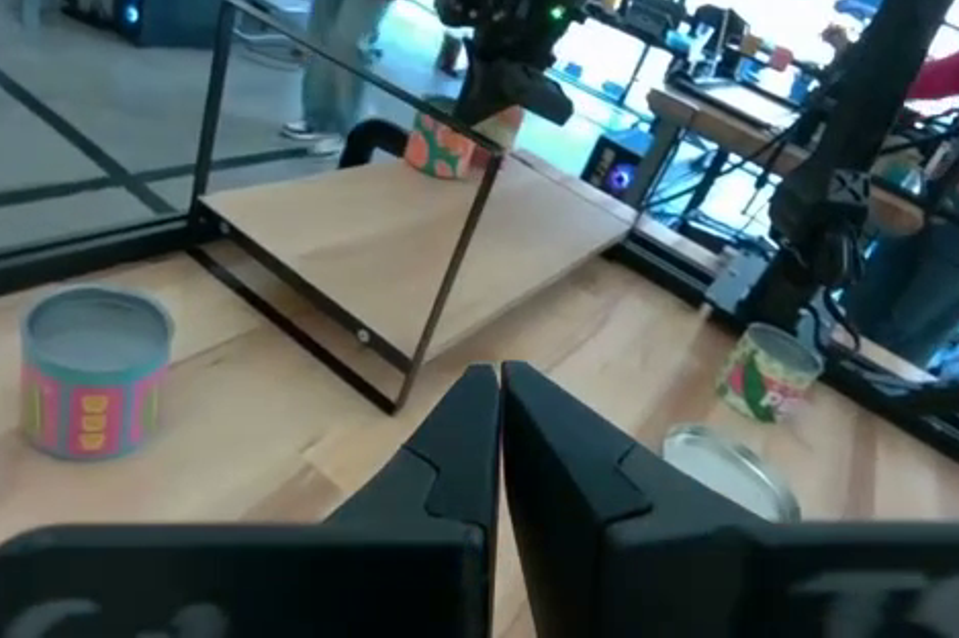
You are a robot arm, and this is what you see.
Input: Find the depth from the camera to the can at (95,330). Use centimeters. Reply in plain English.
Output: 31.4cm from the camera.
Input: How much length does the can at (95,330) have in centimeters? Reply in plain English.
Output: 8.4cm or so.
